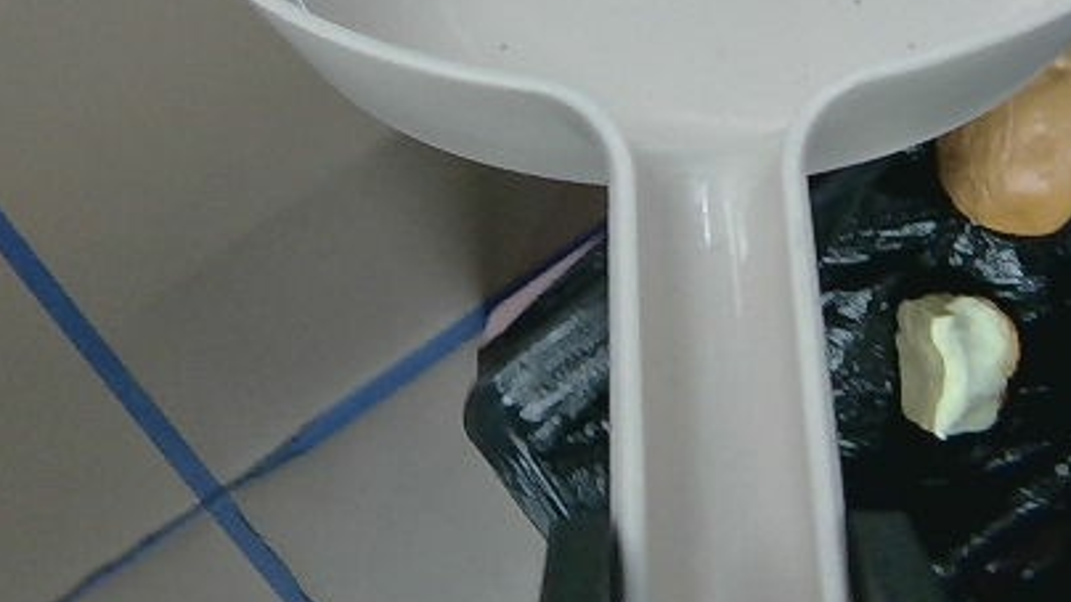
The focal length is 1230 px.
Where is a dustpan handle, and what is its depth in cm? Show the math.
Location: (727, 481)
Endpoints: (613, 467), (836, 462)
Size in pixels = sqrt((836 - 613)^2 + (467 - 462)^2) = 223 px
Actual size: about 2.8 cm
Depth = focal length * actual size / size in pixels = 1230 * 2.8 / 223 = 15.4 cm
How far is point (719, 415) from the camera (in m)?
0.164
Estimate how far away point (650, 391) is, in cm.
16.4
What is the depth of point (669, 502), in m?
0.158
